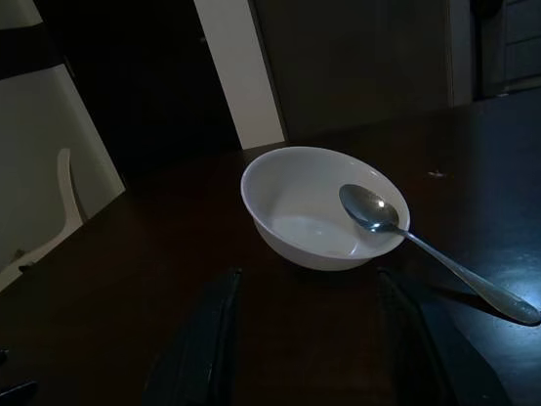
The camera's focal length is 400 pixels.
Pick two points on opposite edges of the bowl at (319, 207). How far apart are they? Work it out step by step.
True size: about 15.0 cm
Edge pixels: (245, 170), (396, 246)
Size in the image = sqrt((396 - 245)^2 + (246 - 170)^2) = 169 px
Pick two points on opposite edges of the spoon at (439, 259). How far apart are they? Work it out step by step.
True size: about 19.6 cm
Edge pixels: (340, 190), (533, 325)
Size in the image = sqrt((533 - 340)^2 + (325 - 190)^2) = 236 px
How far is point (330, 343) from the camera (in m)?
0.289
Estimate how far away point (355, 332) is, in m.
0.292
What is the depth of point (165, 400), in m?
0.065
